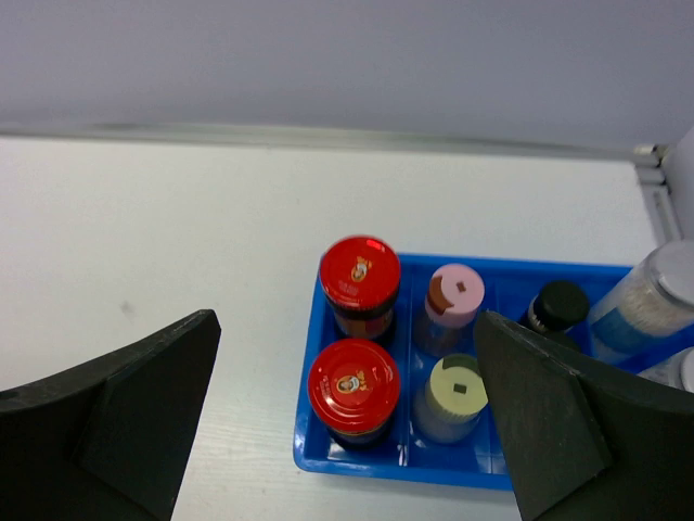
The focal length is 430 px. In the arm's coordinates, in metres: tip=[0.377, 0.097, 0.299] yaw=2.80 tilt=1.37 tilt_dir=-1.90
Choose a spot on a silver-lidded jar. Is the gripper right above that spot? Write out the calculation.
Silver-lidded jar: at (651, 297)
Where the gripper would land: (357, 407)
Error right in the picture ≈ 0.226 m
Error up in the picture ≈ 0.079 m
Picture right, in the arm's axes = (cos(yaw), sin(yaw)) = (cos(2.80), sin(2.80)) = (-0.942, 0.335)
Picture up, in the arm's axes = (-sin(yaw), cos(yaw)) = (-0.335, -0.942)
Move = error right × picture right + error up × picture up = 0.226 × (-0.942, 0.335) + 0.079 × (-0.335, -0.942) = (-0.239, 0.001) m
New position = tip + move = (0.377, 0.097) + (-0.239, 0.001) = (0.138, 0.098) m
Length of the move = √((-0.239)² + 0.001²) = 0.239 m
Lined up (within 0.02 m)? 0.239 ≥ 0.02, so no
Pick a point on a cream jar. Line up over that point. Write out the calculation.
Cream jar: at (455, 392)
Where the gripper would land: (357, 407)
Error right in the picture ≈ 0.073 m
Error up in the picture ≈ 0.015 m
Picture right, in the arm's axes = (cos(yaw), sin(yaw)) = (cos(2.80), sin(2.80)) = (-0.942, 0.335)
Picture up, in the arm's axes = (-sin(yaw), cos(yaw)) = (-0.335, -0.942)
Move = error right × picture right + error up × picture up = 0.073 × (-0.942, 0.335) + 0.015 × (-0.335, -0.942) = (-0.074, 0.010) m
New position = tip + move = (0.377, 0.097) + (-0.074, 0.010) = (0.303, 0.107) m
Length of the move = √((-0.074)² + 0.010²) = 0.075 m
Lined up already (within 0.02 m)? 0.075 ≥ 0.02, so no
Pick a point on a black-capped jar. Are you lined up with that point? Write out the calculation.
Black-capped jar: at (558, 306)
Where the gripper would land: (357, 407)
Error right in the picture ≈ 0.166 m
Error up in the picture ≈ 0.085 m
Picture right, in the arm's axes = (cos(yaw), sin(yaw)) = (cos(2.80), sin(2.80)) = (-0.942, 0.335)
Picture up, in the arm's axes = (-sin(yaw), cos(yaw)) = (-0.335, -0.942)
Move = error right × picture right + error up × picture up = 0.166 × (-0.942, 0.335) + 0.085 × (-0.335, -0.942) = (-0.185, -0.024) m
New position = tip + move = (0.377, 0.097) + (-0.185, -0.024) = (0.192, 0.073) m
Length of the move = √((-0.185)² + (-0.024)²) = 0.187 m
Lined up (within 0.02 m)? 0.187 ≥ 0.02, so no
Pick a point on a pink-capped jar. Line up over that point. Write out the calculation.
Pink-capped jar: at (455, 296)
Where the gripper would land: (357, 407)
Error right in the picture ≈ 0.082 m
Error up in the picture ≈ 0.094 m
Picture right, in the arm's axes = (cos(yaw), sin(yaw)) = (cos(2.80), sin(2.80)) = (-0.942, 0.335)
Picture up, in the arm's axes = (-sin(yaw), cos(yaw)) = (-0.335, -0.942)
Move = error right × picture right + error up × picture up = 0.082 × (-0.942, 0.335) + 0.094 × (-0.335, -0.942) = (-0.109, -0.061) m
New position = tip + move = (0.377, 0.097) + (-0.109, -0.061) = (0.268, 0.036) m
Length of the move = √((-0.109)² + (-0.061)²) = 0.125 m
Lined up already (within 0.02 m)? 0.125 ≥ 0.02, so no
